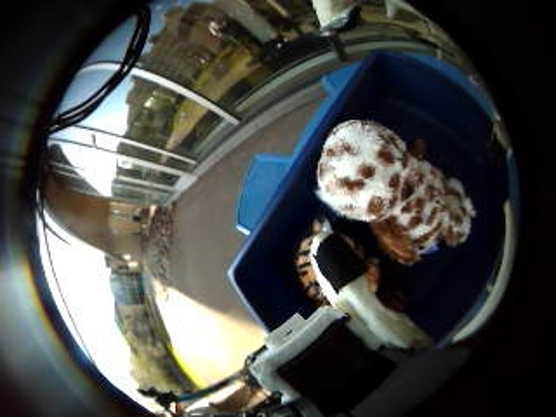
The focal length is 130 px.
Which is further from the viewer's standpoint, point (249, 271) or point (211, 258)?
point (211, 258)

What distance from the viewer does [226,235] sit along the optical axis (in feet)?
5.00

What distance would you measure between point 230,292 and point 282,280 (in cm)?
161.6

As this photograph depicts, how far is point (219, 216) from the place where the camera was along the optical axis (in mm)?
1669

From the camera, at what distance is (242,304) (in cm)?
123.2

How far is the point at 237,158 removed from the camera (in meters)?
1.63

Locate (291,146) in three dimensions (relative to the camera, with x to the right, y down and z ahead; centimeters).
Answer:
(13.4, -53.7, 115.6)

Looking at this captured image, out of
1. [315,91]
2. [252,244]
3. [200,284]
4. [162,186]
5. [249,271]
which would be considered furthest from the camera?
[162,186]

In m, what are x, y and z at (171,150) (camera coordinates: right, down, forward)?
(-1.589, -0.824, 1.559)

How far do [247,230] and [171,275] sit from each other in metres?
4.24

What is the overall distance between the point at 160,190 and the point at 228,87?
9.785ft

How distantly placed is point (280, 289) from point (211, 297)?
7.051 ft

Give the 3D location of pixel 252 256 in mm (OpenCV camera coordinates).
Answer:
(-30, 66, 160)

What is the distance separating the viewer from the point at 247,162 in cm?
149.3

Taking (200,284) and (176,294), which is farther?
(176,294)

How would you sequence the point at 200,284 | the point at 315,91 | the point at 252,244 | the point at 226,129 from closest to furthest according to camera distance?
the point at 252,244 → the point at 315,91 → the point at 226,129 → the point at 200,284

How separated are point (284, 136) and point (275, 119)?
259mm

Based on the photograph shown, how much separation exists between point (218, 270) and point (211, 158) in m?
1.58

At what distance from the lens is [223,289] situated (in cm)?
144.7

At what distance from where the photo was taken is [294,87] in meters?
0.92

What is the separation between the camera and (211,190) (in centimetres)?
191.4

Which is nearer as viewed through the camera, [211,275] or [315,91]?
[315,91]

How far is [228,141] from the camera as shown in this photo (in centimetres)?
150.8
